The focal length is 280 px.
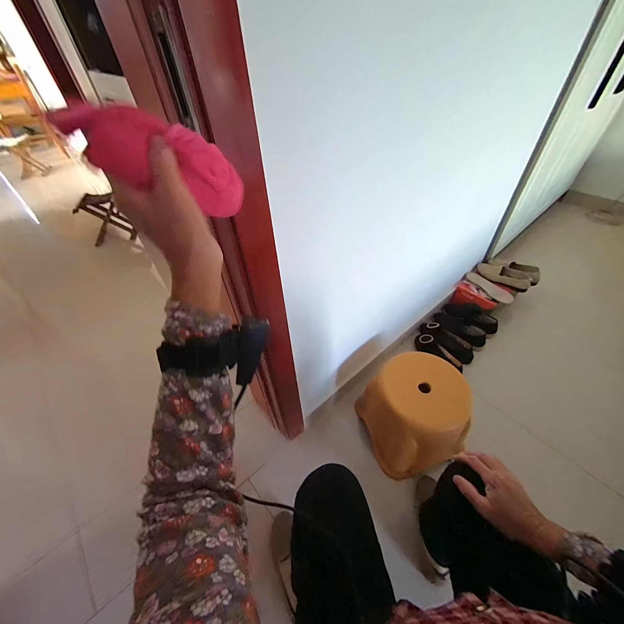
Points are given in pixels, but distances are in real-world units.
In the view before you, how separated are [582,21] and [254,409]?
1618mm

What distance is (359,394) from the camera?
1.12 meters

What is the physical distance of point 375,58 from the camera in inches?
49.33

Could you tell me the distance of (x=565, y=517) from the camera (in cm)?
93.7

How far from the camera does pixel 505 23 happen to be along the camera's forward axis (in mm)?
1013

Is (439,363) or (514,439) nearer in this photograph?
(439,363)

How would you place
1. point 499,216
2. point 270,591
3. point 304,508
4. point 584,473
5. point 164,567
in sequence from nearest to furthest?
1. point 164,567
2. point 304,508
3. point 270,591
4. point 584,473
5. point 499,216

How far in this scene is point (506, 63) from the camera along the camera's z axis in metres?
1.03

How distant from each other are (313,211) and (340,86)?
57.2 centimetres

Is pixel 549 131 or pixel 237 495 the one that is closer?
pixel 237 495

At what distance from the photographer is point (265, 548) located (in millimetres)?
752

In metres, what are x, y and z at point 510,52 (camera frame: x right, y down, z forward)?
(0.718, -0.937, 1.013)

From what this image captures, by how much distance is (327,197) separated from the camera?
1424 mm

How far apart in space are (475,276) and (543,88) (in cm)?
74.3

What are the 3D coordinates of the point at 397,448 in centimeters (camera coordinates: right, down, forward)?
(24.6, 39.0, 80.3)

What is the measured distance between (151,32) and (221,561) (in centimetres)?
47.7

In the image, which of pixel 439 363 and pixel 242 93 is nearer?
pixel 242 93

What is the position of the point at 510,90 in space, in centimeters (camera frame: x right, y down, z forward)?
(74.4, -82.7, 104.9)

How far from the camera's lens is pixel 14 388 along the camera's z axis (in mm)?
1531

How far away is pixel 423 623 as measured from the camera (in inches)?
9.18

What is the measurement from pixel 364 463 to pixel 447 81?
1.56 metres

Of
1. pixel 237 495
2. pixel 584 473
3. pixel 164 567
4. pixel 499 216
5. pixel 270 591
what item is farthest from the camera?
pixel 499 216

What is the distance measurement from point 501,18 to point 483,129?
0.35m
